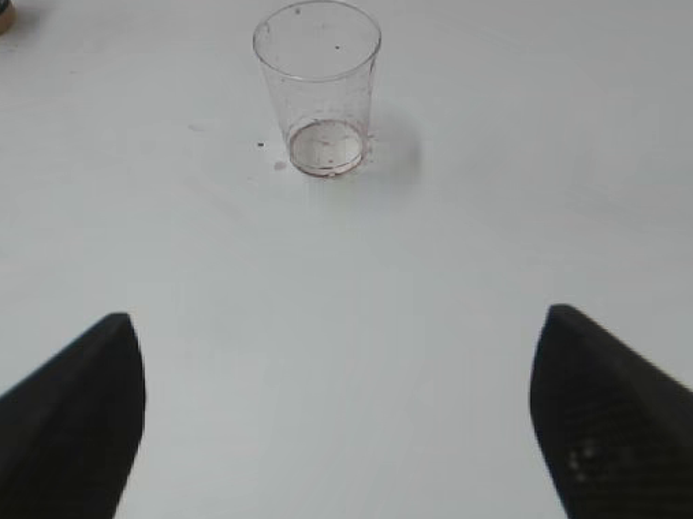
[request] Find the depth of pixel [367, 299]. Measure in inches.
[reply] That's 15 in.
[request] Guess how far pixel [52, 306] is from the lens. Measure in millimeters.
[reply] It's about 390 mm away.
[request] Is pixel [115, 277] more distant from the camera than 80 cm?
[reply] Nope
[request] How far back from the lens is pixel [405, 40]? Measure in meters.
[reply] It's roughly 0.50 m from the lens.
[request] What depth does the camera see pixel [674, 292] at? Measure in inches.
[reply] Pixel [674, 292] sits about 15 in away.
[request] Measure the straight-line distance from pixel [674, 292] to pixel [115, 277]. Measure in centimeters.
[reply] Close to 32 cm.
